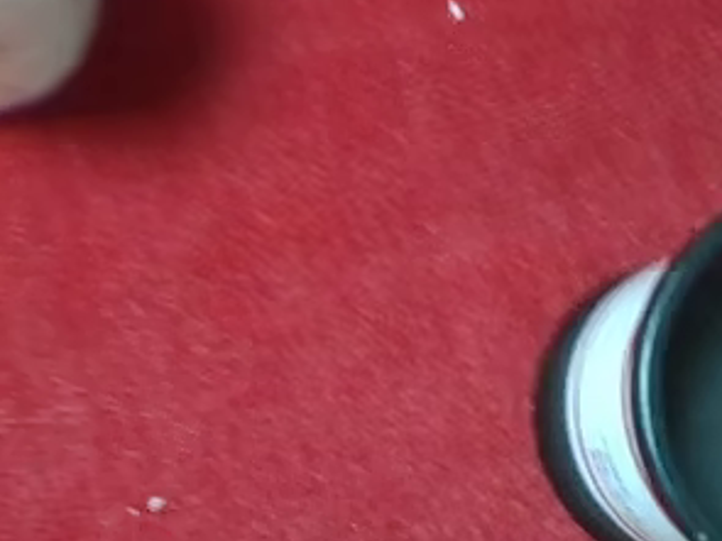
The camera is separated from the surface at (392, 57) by 16 in.
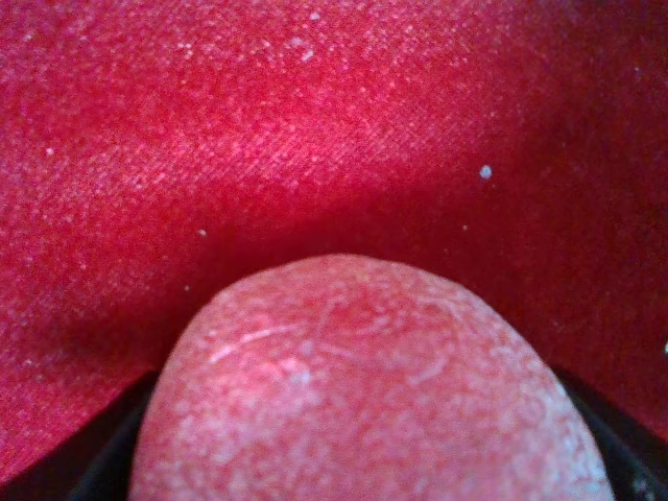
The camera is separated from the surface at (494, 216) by 5 in.
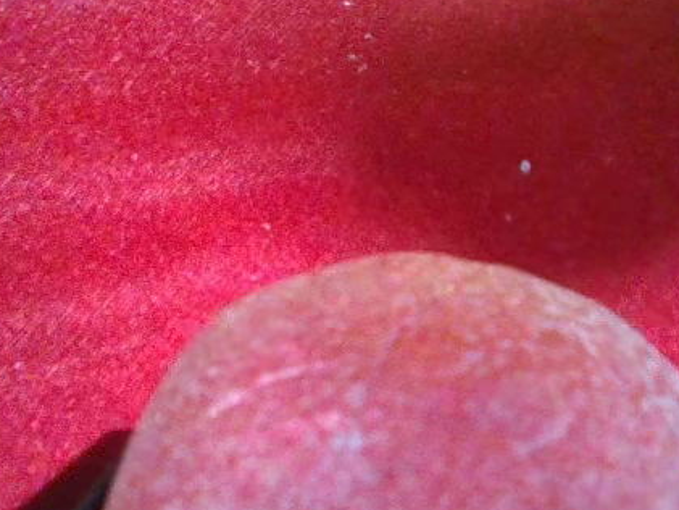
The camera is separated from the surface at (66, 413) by 8 in.
